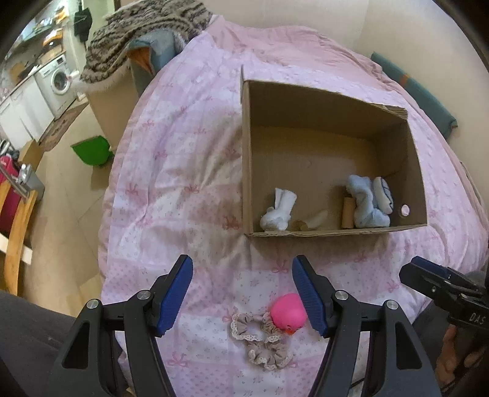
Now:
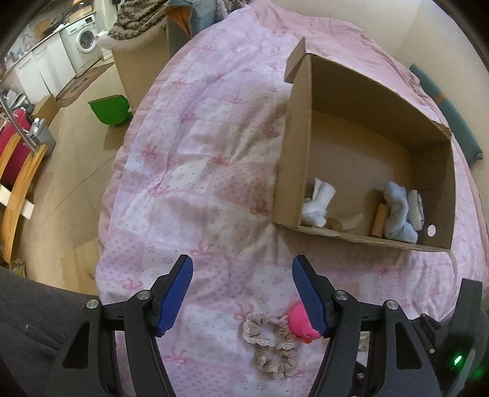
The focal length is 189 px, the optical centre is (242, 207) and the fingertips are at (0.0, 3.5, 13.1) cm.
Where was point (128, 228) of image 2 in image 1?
[123, 256]
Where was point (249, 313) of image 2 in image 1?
[234, 314]
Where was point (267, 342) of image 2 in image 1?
[253, 337]
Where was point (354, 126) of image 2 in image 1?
[309, 132]
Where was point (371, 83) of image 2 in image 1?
[310, 91]
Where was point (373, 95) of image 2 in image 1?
[317, 101]
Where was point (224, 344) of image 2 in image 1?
[217, 343]
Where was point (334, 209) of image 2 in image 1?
[298, 212]
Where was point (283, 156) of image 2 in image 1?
[243, 175]
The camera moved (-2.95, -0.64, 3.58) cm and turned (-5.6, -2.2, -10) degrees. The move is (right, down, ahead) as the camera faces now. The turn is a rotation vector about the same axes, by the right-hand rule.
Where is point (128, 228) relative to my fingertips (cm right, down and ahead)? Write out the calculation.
Same point in image 1: (123, 256)
Lens distortion: too large to triangulate
Depth ≈ 18.6 cm
Right of the camera ≈ -13.0 cm
Down from the camera ≈ 2.4 cm
Offset = (right, down, depth) − fingertips = (-13.0, 2.4, 18.6) − (0.0, 3.5, 13.1) = (-13.0, -1.1, 5.5) cm
Is that point where the fingertips would close? no
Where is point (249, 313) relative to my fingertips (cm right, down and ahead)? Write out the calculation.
Same point in image 1: (234, 314)
Lens distortion: too large to triangulate
Depth ≈ 17.9 cm
Right of the camera ≈ 0.8 cm
Down from the camera ≈ 11.3 cm
Offset = (right, down, depth) − fingertips = (0.8, 11.3, 17.9) − (0.0, 3.5, 13.1) = (0.8, 7.8, 4.8) cm
Is that point where the fingertips would close? no
